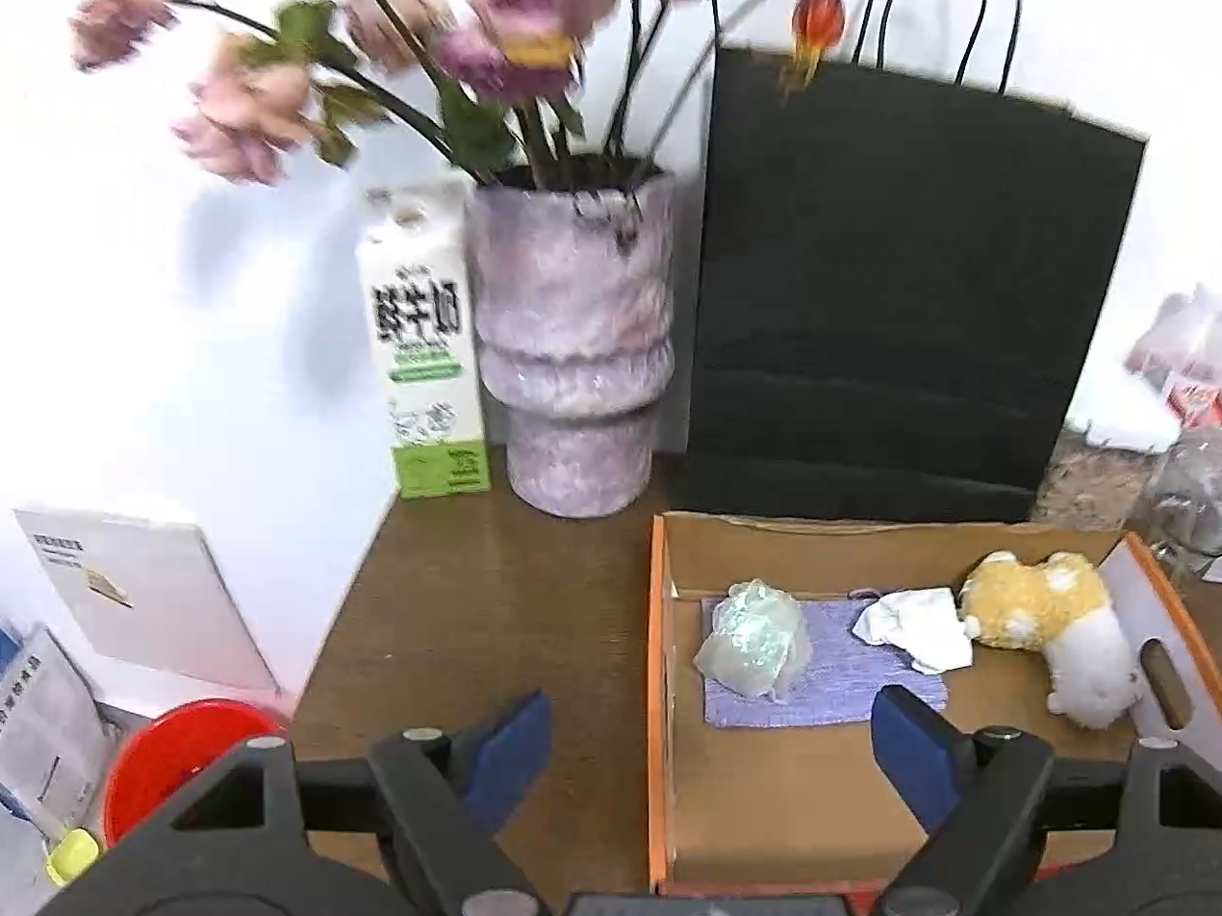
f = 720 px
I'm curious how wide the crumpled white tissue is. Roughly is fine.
Somewhere near 48 mm.

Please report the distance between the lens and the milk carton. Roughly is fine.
Looks like 434 mm.

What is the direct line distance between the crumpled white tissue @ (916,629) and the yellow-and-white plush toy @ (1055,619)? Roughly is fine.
About 92 mm.

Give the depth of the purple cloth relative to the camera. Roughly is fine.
Roughly 395 mm from the viewpoint.

